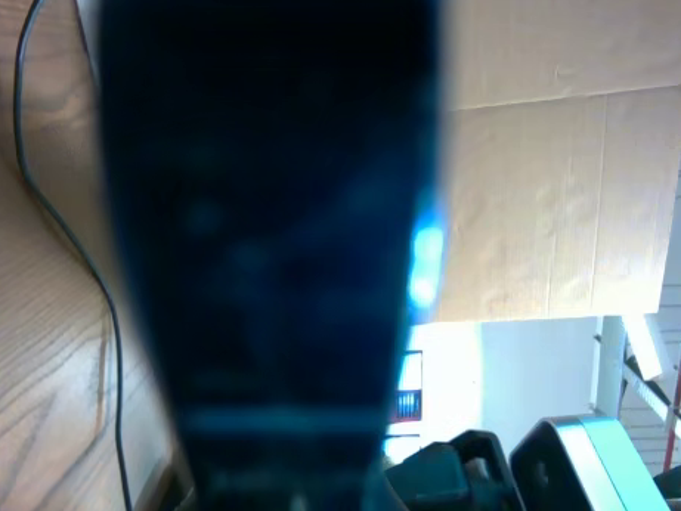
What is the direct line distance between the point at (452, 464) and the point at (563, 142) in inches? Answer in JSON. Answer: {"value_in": 31.6}
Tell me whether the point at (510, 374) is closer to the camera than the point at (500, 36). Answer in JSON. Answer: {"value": false}
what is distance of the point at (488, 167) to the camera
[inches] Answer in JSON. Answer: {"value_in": 34.9}
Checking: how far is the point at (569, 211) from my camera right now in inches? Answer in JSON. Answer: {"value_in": 35.6}
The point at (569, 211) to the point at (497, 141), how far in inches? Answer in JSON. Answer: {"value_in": 7.4}
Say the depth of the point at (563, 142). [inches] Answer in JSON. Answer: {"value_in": 34.1}
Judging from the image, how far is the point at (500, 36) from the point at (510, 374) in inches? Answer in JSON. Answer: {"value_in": 123.8}
